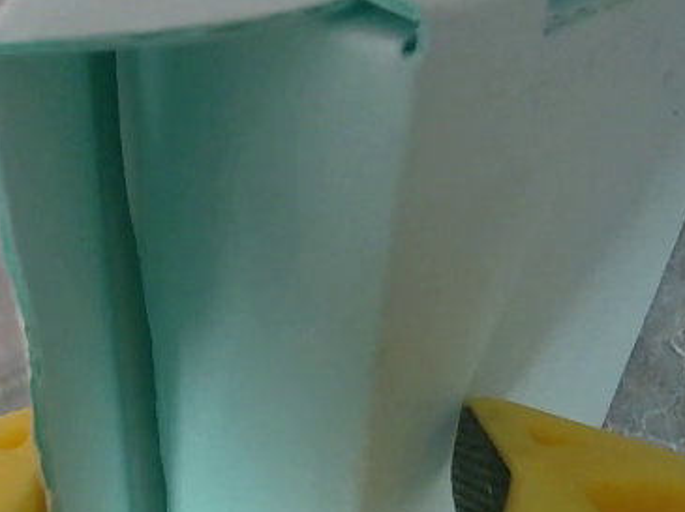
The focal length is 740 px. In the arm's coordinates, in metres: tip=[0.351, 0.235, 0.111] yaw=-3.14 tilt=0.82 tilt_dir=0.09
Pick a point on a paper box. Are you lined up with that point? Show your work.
Paper box: at (351, 134)
Spot straight below the gripper: (280, 432)
Gap right in the image ≈ 0.013 m
Gap up in the image ≈ 0.050 m
Image right, in the arm's axes = (cos(yaw), sin(yaw)) = (cos(-3.14), sin(-3.14)) = (-1.000, -0.002)
Image up, in the arm's axes = (-sin(yaw), cos(yaw)) = (0.002, -1.000)
Move = gap right · image right + gap up · image up = 0.013 · (-1.000, -0.002) + 0.050 · (0.002, -1.000) = (-0.013, -0.050) m
Goal = tip + move = (0.351, 0.235) + (-0.013, -0.050) = (0.338, 0.185) m
Length of the move = √((-0.013)² + (-0.050)²) = 0.052 m
Lined up (within 0.02 m)? 0.052 ≥ 0.02, so no
